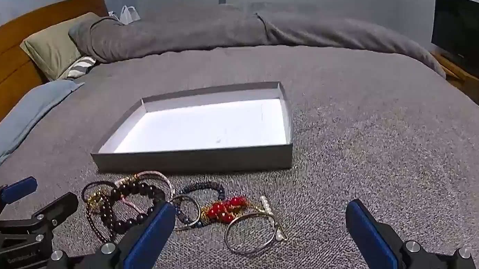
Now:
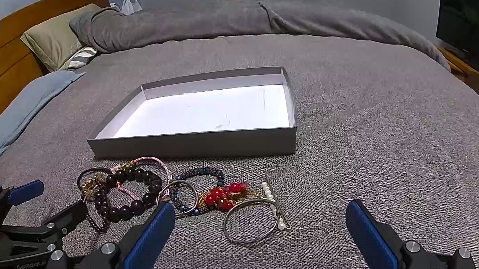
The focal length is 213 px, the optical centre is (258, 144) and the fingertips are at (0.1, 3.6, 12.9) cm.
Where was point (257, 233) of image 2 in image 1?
[256, 243]
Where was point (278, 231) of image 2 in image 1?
[276, 242]
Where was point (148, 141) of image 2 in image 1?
[151, 157]
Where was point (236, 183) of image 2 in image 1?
[236, 197]
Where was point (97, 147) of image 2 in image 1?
[100, 161]
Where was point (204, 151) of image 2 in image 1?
[205, 166]
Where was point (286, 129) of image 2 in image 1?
[283, 146]
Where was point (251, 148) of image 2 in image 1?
[249, 163]
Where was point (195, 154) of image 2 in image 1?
[197, 169]
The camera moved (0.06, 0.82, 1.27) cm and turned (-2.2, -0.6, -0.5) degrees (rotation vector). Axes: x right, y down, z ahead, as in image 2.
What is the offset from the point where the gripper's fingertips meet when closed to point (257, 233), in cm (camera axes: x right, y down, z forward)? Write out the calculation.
Match in image 1: (256, 243)
Lens distortion: small
Corrected for the turn = (256, 243) rotated by (2.2, 0.6, 0.5) degrees = (257, 233)
Parallax in x = 257 - 257 = 0 px, too small to triangulate
Estimated depth ≈ 16.5 cm
Right of the camera ≈ -0.1 cm
Down from the camera ≈ 7.3 cm
From the fingertips = (right, down, depth) - fingertips = (-0.1, 7.3, 16.5) - (0.1, 3.6, 12.9) = (-0.2, 3.7, 3.6) cm
Between the fingers? no
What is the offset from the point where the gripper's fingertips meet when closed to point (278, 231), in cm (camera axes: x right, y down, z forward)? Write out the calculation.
Match in image 1: (276, 242)
Lens distortion: small
Corrected for the turn = (276, 242) rotated by (2.2, 0.6, 0.5) degrees = (277, 233)
Parallax in y = 233 - 231 = 2 px, too small to triangulate
Estimated depth ≈ 16.5 cm
Right of the camera ≈ 1.7 cm
Down from the camera ≈ 7.2 cm
From the fingertips = (right, down, depth) - fingertips = (1.7, 7.2, 16.5) - (0.1, 3.6, 12.9) = (1.6, 3.6, 3.6) cm
Between the fingers? no
